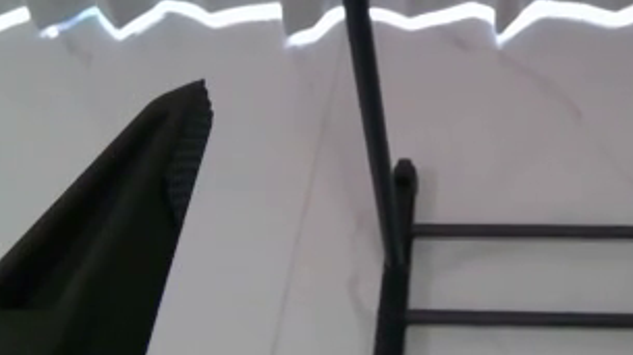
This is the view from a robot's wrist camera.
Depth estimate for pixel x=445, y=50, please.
Around 1292 mm.
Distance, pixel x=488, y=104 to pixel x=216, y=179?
Approximately 486 mm.
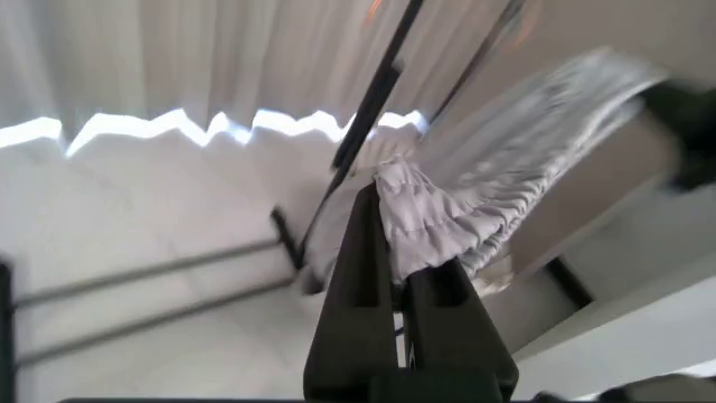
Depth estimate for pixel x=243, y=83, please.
Around 1326 mm.
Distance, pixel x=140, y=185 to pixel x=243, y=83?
Approximately 502 mm.
